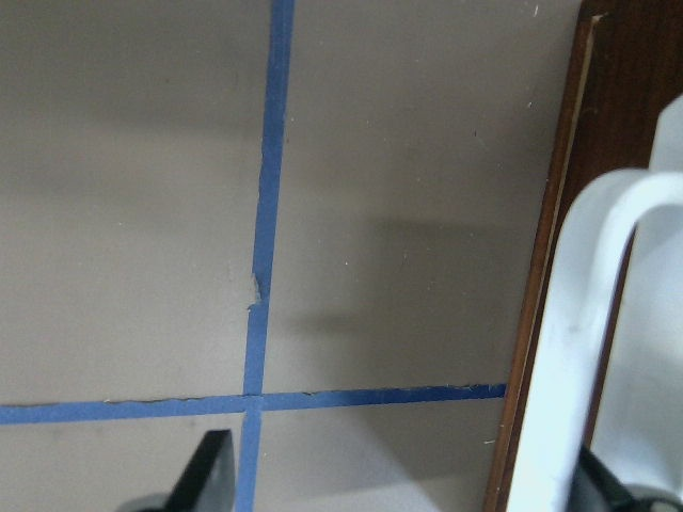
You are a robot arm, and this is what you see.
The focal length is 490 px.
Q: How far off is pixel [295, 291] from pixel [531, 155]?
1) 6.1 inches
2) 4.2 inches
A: 1)
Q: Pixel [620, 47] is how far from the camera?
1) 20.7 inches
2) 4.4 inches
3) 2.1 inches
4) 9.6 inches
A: 4)
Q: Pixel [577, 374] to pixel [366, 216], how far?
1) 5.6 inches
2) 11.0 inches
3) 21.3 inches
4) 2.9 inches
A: 1)
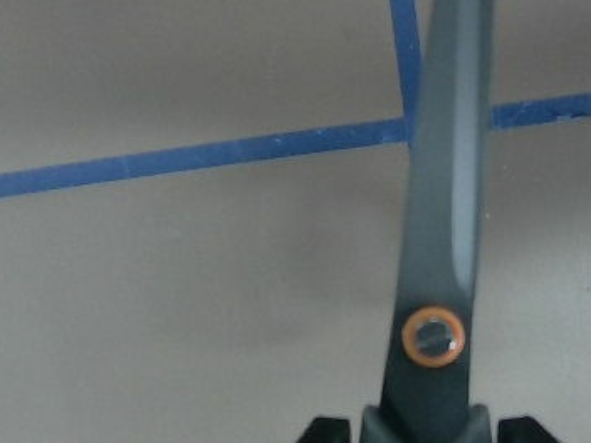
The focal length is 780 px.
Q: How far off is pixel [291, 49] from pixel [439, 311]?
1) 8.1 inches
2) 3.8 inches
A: 1)
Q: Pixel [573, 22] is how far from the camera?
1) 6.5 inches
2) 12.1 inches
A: 2)
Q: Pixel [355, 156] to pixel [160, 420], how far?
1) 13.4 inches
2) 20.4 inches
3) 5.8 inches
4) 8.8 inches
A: 3)
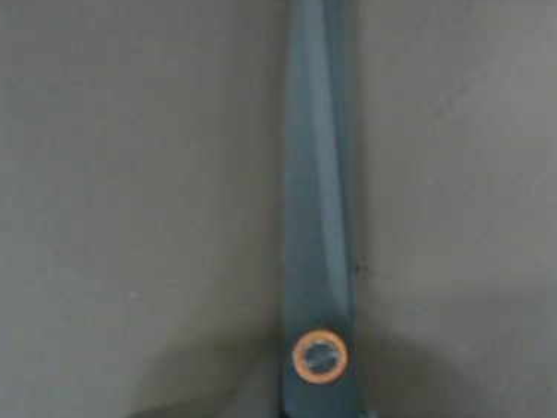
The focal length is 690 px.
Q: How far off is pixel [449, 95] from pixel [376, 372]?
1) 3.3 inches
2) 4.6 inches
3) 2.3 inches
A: 3)
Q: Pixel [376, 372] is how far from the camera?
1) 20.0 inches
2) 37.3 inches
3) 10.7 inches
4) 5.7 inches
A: 4)
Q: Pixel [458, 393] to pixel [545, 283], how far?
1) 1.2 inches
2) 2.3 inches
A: 1)
